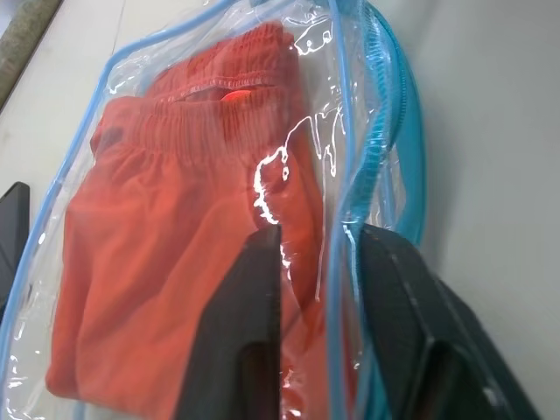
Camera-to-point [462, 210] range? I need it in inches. 5.1
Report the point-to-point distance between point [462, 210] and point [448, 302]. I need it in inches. 3.0
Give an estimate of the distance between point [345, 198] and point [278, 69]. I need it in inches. 3.3
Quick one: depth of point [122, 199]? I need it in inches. 6.6
